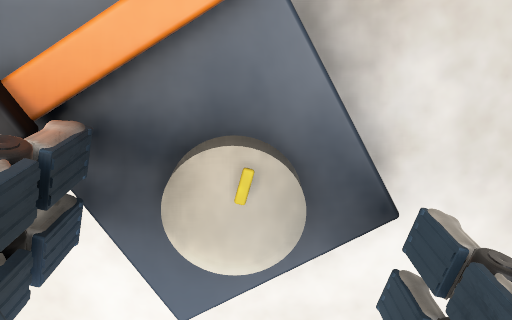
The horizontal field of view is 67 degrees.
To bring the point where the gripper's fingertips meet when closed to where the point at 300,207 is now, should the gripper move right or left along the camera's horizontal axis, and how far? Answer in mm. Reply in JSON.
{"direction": "right", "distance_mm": 19}

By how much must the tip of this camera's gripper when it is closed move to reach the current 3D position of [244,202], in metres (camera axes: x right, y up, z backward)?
(-0.001, 0.010, 0.015)

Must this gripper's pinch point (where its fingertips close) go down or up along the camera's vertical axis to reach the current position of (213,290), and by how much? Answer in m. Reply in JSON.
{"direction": "down", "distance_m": 0.033}

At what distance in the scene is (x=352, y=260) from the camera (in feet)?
0.723

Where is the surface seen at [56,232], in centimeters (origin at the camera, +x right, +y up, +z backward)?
(-6.3, -2.3, -12.4)

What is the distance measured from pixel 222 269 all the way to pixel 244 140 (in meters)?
0.049

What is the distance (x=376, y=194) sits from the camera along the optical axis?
0.156m

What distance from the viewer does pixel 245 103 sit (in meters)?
0.143

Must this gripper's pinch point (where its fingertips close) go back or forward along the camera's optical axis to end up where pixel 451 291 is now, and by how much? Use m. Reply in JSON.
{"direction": "back", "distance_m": 0.022}

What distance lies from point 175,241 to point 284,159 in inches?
2.00

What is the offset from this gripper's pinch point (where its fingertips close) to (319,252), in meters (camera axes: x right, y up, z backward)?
(0.030, -0.015, -0.019)

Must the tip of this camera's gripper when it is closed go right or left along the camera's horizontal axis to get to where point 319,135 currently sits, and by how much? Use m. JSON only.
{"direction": "right", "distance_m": 0.027}

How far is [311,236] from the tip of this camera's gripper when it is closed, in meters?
0.032

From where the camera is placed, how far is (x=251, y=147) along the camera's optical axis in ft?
0.448

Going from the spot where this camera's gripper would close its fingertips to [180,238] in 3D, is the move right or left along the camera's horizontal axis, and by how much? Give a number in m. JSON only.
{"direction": "left", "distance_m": 0.024}

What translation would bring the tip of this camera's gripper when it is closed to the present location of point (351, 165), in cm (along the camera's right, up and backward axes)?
(4.1, 2.2, -0.5)

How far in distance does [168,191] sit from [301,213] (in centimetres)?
4.9

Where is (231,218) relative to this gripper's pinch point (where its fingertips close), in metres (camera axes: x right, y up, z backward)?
(-0.005, 0.004, 0.012)

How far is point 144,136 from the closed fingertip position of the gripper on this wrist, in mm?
51

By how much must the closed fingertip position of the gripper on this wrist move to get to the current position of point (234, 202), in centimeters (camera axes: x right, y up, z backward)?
(-0.4, 1.0, 1.4)
